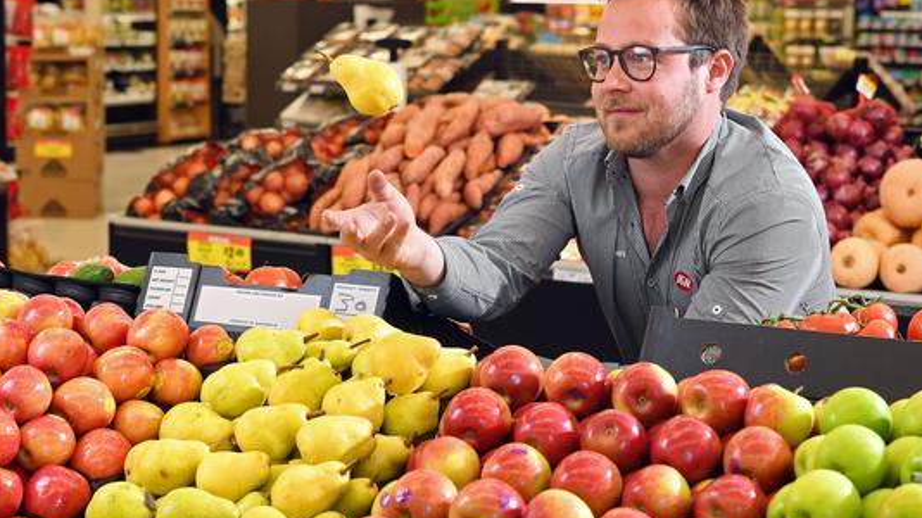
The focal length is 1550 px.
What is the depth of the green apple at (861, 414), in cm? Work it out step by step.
Endpoints: (817, 409), (892, 417)
Real size ≈ 9.0 cm
Size in pixels = √((892 − 817)² + (417 − 409)²) = 75 px
Depth = focal length × real size ÷ size in pixels = 1550 × 9.0 ÷ 75 = 186.0 cm
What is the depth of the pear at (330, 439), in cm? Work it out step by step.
Endpoints: (295, 438), (374, 440)
Real size ≈ 10.1 cm
Size in pixels = √((374 − 295)² + (440 − 438)²) = 79 px
Depth = focal length × real size ÷ size in pixels = 1550 × 10.1 ÷ 79 = 198.2 cm
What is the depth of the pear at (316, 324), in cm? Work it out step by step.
Endpoints: (294, 326), (344, 324)
Real size ≈ 7.8 cm
Size in pixels = √((344 − 294)² + (326 − 324)²) = 50 px
Depth = focal length × real size ÷ size in pixels = 1550 × 7.8 ÷ 50 = 241.8 cm
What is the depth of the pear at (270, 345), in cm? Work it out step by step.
Endpoints: (235, 346), (306, 349)
Real size ≈ 10.8 cm
Size in pixels = √((306 − 235)² + (349 − 346)²) = 71 px
Depth = focal length × real size ÷ size in pixels = 1550 × 10.8 ÷ 71 = 235.8 cm
